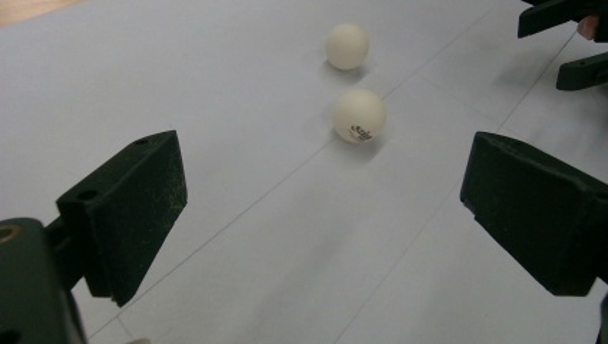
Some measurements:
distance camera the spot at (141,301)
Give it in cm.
Depth: 16.7 cm.
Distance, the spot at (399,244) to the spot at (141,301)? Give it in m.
Looks like 0.155 m.
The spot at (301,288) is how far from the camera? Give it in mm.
Around 179 mm.
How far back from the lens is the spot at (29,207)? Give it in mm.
Estimated at 192 mm.
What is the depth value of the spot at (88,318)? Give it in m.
Maybe 0.159 m.
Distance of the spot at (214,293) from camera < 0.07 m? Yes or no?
No.
